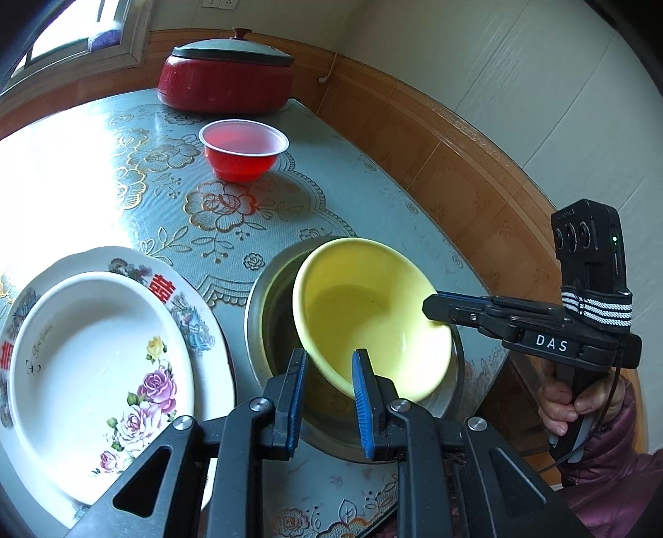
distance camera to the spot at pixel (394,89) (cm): 97
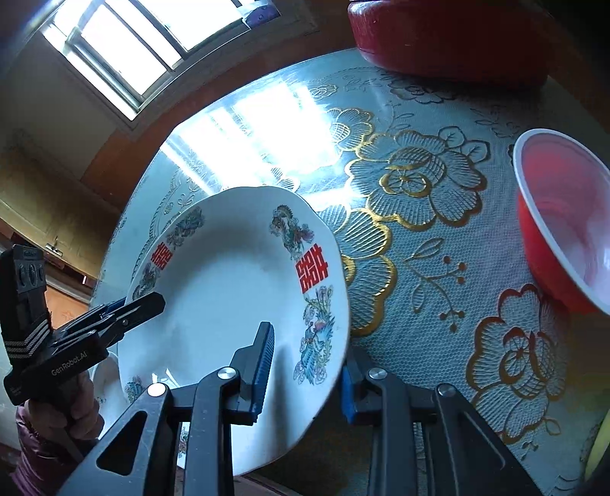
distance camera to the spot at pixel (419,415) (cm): 6
